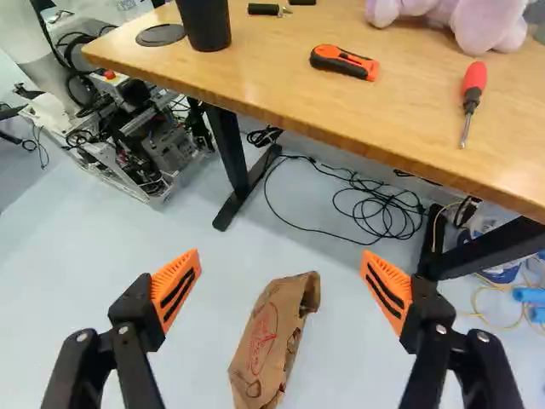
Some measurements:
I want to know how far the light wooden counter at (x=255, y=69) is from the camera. Approximately 11.8 inches.
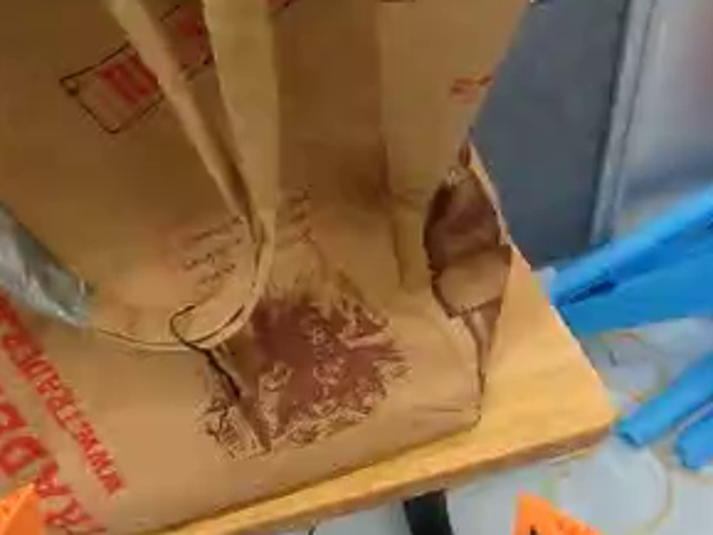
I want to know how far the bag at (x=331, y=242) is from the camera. Approximately 12.5 inches.
